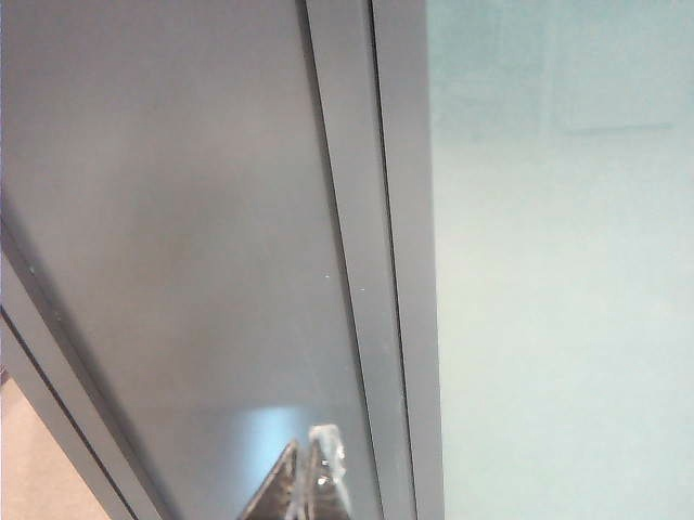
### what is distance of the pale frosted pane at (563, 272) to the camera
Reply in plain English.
Around 0.323 metres.

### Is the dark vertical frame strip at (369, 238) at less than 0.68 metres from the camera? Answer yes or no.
Yes

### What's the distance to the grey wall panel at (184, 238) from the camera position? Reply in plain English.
I'd say 0.301 metres.

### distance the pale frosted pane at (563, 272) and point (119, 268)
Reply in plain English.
Straight line: 0.285 metres.

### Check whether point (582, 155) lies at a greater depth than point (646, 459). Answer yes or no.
No

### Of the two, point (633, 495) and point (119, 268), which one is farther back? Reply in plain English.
Point (633, 495) is deeper.

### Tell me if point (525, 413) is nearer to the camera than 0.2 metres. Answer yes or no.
No

